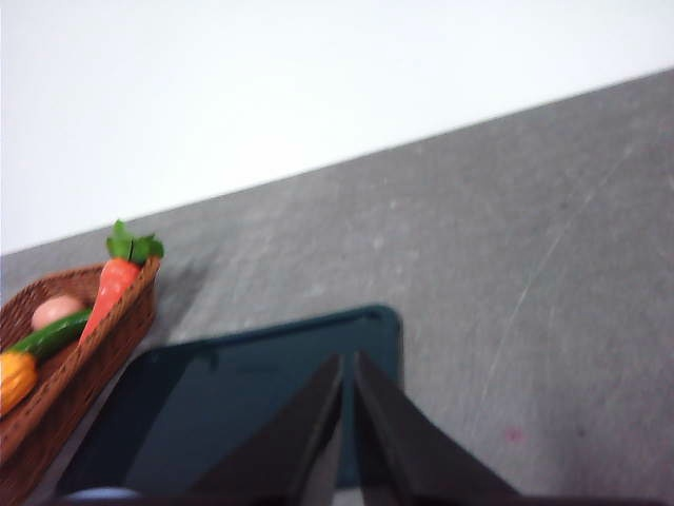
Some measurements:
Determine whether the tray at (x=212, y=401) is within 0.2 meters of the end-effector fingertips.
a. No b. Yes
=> a
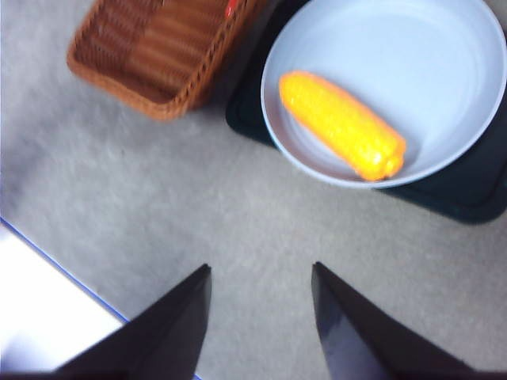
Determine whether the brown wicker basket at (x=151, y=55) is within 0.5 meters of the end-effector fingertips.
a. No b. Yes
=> b
